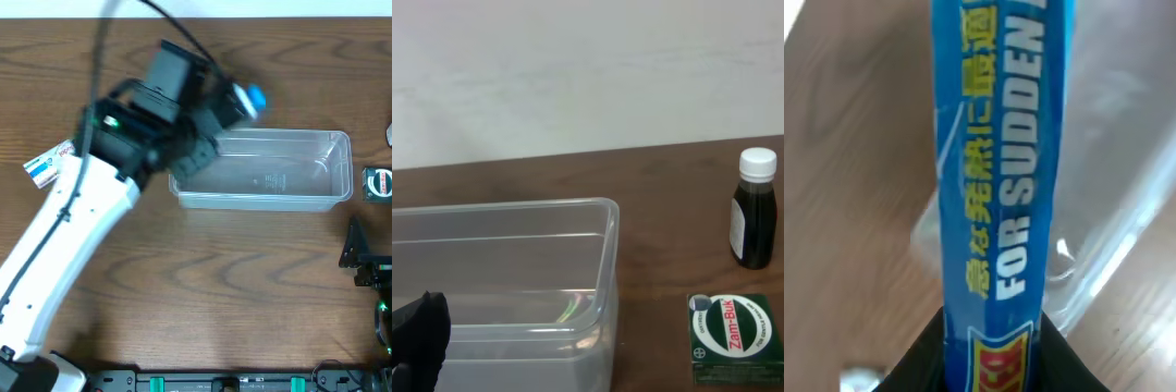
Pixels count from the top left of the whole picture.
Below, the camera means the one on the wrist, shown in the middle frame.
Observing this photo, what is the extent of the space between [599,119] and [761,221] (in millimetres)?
347

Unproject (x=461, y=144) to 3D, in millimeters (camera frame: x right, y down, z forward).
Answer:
(-214, -89, 632)

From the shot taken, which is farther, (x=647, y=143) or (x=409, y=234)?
(x=647, y=143)

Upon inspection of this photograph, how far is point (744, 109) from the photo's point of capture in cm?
54.7

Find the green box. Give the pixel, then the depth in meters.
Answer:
[735,338], 0.240 meters

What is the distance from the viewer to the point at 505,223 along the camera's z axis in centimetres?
32.2

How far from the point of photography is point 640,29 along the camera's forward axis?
50.4 centimetres

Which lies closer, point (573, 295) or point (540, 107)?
point (573, 295)

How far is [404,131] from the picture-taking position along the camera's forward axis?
2.067ft

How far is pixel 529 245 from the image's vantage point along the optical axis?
13.08 inches

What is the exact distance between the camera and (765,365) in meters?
0.222

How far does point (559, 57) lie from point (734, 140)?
12.39 inches

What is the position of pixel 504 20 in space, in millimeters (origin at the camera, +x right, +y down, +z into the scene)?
(-118, -253, 519)

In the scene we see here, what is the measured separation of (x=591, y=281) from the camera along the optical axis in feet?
1.123

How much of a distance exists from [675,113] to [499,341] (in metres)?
0.460

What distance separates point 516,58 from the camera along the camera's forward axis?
544 millimetres

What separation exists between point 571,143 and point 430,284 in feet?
1.078

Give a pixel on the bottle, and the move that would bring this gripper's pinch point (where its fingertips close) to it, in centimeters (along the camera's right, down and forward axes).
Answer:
[754, 212], offset (13.7, -2.0, 20.1)

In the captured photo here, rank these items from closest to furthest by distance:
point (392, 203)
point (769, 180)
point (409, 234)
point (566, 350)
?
point (566, 350)
point (769, 180)
point (409, 234)
point (392, 203)

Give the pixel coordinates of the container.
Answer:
(496, 272)
